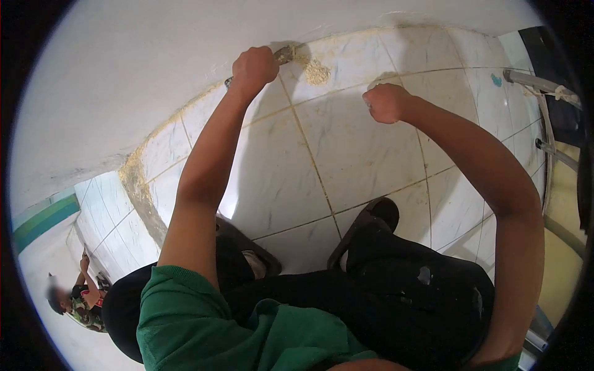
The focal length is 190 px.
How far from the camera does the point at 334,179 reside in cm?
47.4

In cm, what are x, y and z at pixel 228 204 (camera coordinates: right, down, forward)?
(-19.9, 4.9, 49.6)

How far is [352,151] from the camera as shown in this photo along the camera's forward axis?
0.452 metres

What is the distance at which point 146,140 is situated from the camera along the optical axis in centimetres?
44.9

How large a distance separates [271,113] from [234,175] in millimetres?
184

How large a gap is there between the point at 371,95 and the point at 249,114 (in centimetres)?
28.4

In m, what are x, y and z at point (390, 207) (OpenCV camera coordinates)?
(0.239, 0.056, 0.469)

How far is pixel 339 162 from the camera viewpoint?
460 millimetres

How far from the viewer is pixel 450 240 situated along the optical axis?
51.8cm

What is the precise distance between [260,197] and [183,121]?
0.311 meters

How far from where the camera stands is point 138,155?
1.511ft

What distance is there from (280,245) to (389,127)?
17.20 inches

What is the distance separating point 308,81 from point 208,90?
0.852 ft

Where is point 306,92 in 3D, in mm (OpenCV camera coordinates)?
(13, -223, 414)

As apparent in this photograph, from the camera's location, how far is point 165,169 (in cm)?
47.2

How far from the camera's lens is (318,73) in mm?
393

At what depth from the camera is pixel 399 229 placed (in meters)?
0.502
